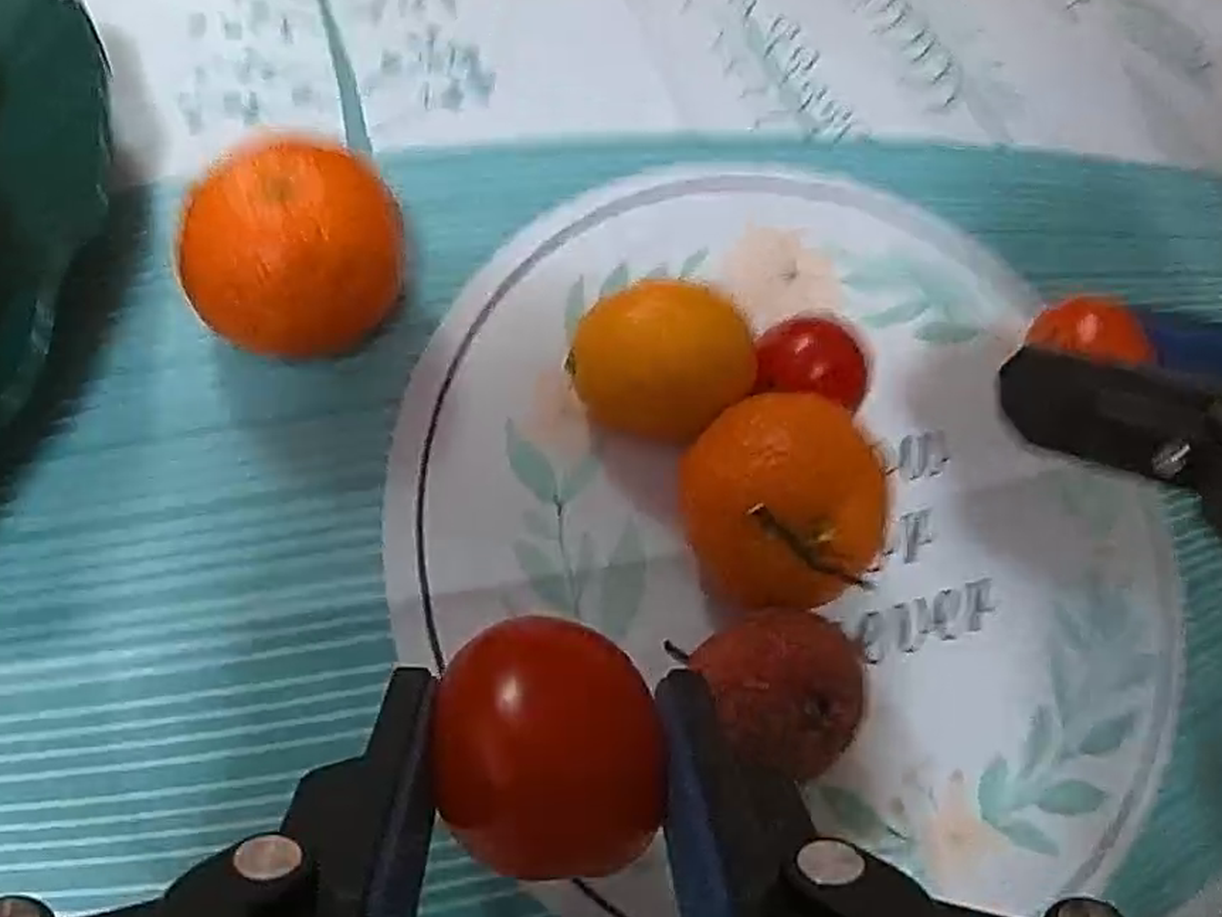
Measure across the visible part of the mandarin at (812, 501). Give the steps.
Actual size ≈ 3.8 cm
Opposite edges: (676, 501), (888, 501)
Size in pixels = 888 − 676 = 212 px
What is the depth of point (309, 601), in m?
0.155
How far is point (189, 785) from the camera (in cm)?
13.9
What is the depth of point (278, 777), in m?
0.142
